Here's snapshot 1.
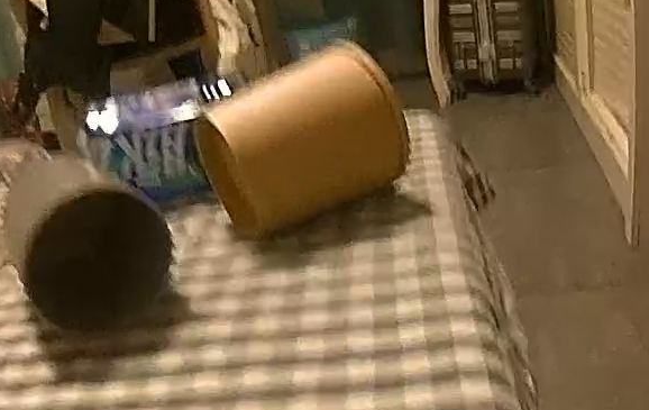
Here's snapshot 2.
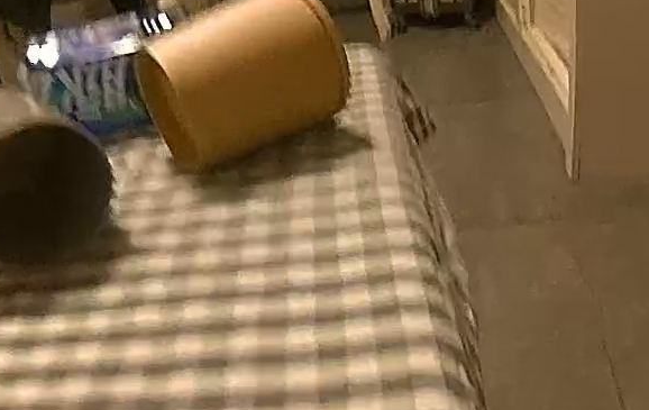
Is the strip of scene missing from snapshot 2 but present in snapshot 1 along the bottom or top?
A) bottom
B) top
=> B
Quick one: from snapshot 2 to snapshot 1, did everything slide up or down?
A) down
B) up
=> A
